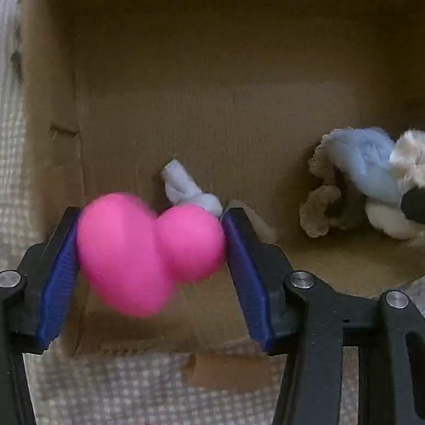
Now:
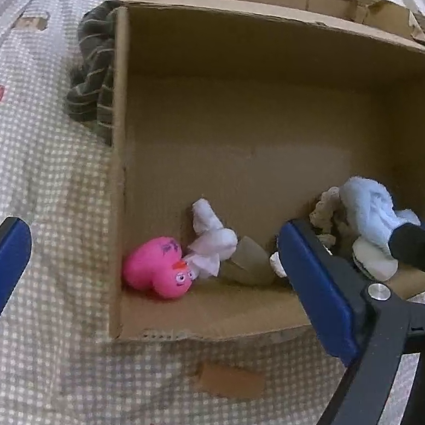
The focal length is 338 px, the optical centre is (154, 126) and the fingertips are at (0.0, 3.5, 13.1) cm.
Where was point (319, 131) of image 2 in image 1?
[315, 64]
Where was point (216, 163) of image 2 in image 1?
[190, 113]
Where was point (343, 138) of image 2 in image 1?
[344, 71]
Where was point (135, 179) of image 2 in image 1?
[92, 143]
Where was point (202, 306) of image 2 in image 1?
[182, 292]
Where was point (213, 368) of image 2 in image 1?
[207, 359]
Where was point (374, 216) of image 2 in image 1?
[375, 169]
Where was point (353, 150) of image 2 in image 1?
[357, 86]
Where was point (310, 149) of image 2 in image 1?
[305, 86]
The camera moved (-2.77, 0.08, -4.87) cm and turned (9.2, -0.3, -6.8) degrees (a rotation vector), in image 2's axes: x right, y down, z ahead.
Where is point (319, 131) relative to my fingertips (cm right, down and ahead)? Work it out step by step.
Same point in image 1: (315, 64)
Lens distortion: too large to triangulate
Depth by eye ≈ 28.7 cm
Right of the camera ≈ 15.4 cm
Down from the camera ≈ 0.4 cm
Offset = (right, down, depth) - fingertips = (15.4, 0.4, 28.7) - (0.0, 3.5, 13.1) = (15.4, -3.1, 15.6) cm
Between the fingers? no
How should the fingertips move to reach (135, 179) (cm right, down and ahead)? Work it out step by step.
Same point in image 1: (92, 143)
Lens distortion: small
Without the rotation = (92, 143) rotated by (-9.2, 0.3, 6.8) degrees = (88, 191)
Parallax in x = 88 - 135 = -47 px
Pixels from centre = 88 - 154 = -66 px
Depth = (focal length * move right - pixels from centre * move ahead) / parallax = (338 * (-2.77) - (-66) * (-4.87)) / (-47) = (-936.26 - 321.42) / (-47) = -1257.68 / (-47) = 26.8 cm
Right of the camera = (x - centre x) * depth / focal length = (135 - 154) * 26.8 / 338 = -1.5 cm
Down from the camera = (y - centre y) * depth / focal length = (179 - 126) * 26.8 / 338 = 4.2 cm
Offset = (right, down, depth) - fingertips = (-1.5, 4.2, 26.8) - (0.0, 3.5, 13.1) = (-1.5, 0.7, 13.7) cm
Between the fingers? no
